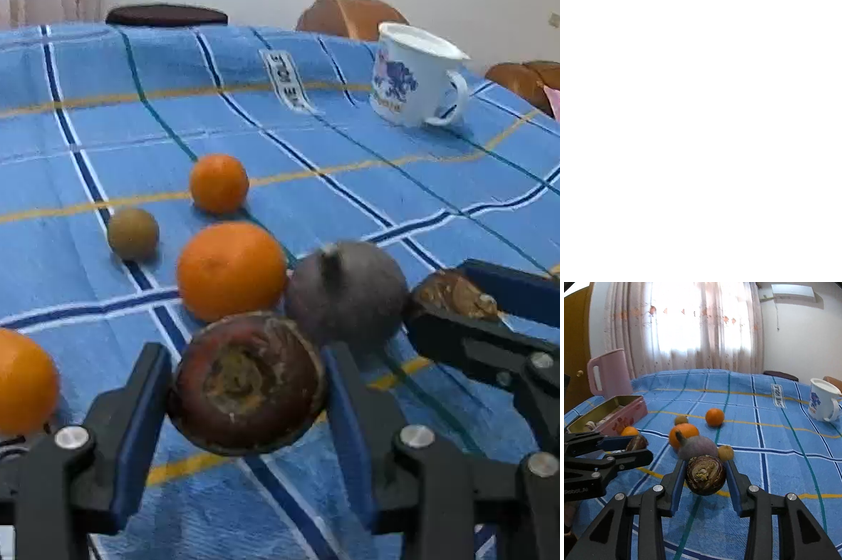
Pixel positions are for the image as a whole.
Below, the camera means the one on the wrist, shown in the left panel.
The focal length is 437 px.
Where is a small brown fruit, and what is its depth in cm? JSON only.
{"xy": [133, 233], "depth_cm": 20.2}
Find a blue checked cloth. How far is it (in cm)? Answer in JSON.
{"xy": [8, 127], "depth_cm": 30.6}
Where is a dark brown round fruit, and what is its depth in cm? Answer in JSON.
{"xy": [246, 387], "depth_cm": 10.2}
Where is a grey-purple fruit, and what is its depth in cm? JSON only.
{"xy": [346, 291], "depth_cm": 15.7}
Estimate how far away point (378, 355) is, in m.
0.18
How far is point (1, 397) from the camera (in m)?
0.12
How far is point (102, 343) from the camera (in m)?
0.17
